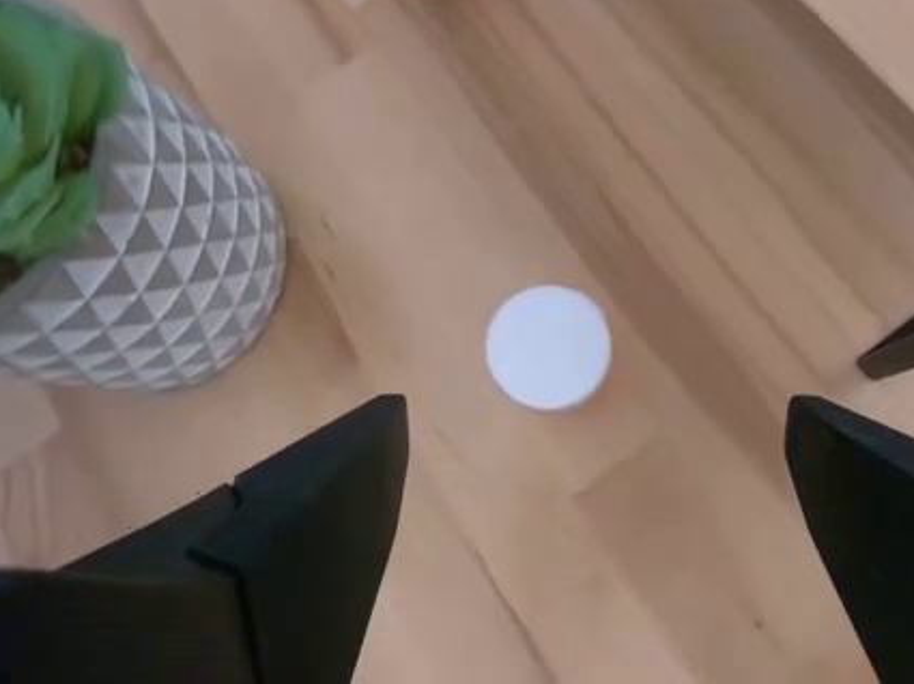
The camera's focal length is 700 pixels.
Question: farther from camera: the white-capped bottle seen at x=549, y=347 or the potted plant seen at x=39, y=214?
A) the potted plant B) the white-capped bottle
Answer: B) the white-capped bottle

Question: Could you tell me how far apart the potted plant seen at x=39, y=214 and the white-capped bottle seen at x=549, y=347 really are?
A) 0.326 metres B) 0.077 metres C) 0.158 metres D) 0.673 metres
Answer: C) 0.158 metres

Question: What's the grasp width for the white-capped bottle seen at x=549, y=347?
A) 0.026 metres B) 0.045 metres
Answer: B) 0.045 metres

